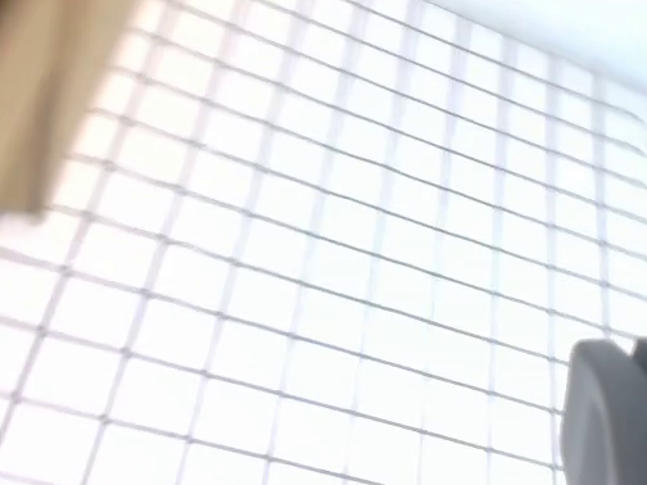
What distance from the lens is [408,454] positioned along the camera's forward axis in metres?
0.483

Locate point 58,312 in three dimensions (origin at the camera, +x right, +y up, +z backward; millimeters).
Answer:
(-155, -41, -456)

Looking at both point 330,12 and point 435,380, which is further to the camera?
point 330,12

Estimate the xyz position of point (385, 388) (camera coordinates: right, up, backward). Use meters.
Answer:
(0.040, -0.095, -0.502)

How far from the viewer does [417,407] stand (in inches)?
19.77

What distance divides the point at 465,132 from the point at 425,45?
0.092 meters

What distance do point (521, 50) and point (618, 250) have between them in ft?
0.689

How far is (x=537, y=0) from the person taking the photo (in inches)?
26.44

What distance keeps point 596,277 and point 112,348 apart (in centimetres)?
37.4

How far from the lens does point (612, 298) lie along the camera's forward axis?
1.993ft

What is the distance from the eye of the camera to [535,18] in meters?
0.688

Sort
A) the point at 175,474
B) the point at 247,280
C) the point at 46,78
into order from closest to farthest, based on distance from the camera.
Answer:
1. the point at 46,78
2. the point at 175,474
3. the point at 247,280

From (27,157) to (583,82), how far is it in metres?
0.517

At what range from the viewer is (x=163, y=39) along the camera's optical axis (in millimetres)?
583

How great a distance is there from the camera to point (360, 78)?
0.633m

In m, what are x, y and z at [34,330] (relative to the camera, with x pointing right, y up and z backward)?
(-0.165, -0.050, -0.447)

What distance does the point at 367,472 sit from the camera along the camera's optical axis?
1.539ft

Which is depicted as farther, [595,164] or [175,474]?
[595,164]

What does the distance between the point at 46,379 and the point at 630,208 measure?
19.26 inches

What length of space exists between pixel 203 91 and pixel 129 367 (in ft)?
0.721

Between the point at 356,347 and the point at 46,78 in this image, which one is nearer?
the point at 46,78

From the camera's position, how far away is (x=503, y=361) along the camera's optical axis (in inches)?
21.38

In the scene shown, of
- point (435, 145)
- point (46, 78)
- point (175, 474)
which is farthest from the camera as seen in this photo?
point (435, 145)
